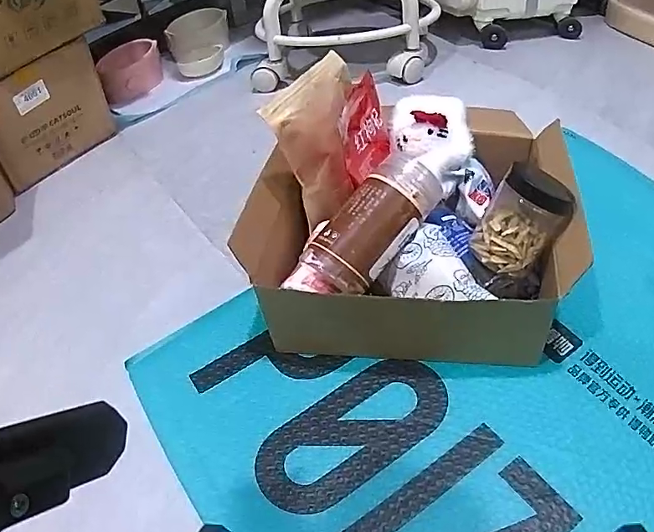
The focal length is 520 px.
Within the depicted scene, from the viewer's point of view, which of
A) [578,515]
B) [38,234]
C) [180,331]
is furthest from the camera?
[38,234]

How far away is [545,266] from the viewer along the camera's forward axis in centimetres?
40.1

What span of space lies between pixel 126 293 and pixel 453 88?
592 mm

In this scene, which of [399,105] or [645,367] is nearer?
[645,367]

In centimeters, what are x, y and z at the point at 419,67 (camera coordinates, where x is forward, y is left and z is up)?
(82.1, -14.2, 34.3)

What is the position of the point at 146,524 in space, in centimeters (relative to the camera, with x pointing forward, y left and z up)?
(35.1, 15.2, -19.3)

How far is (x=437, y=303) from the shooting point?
0.36 m

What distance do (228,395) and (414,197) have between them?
22.5 centimetres

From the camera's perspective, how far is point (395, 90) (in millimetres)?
820

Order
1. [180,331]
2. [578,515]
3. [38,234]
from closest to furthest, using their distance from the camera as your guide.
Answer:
[578,515] < [180,331] < [38,234]

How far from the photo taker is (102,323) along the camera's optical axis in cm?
52.1

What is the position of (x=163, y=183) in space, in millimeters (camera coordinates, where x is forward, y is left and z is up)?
(704, 235, 123)

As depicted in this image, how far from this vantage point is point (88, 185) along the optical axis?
0.76 meters

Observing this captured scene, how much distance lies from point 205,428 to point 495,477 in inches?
9.35

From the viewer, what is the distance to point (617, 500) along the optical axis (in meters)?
0.30

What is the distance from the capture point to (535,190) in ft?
1.18

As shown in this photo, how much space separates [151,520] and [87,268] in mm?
353

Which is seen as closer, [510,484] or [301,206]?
[510,484]

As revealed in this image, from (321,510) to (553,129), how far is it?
16.91 inches

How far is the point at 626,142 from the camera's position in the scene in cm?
65.2

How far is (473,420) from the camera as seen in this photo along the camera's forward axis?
375 millimetres

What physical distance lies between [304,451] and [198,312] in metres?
0.20

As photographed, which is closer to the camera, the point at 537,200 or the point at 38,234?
the point at 537,200
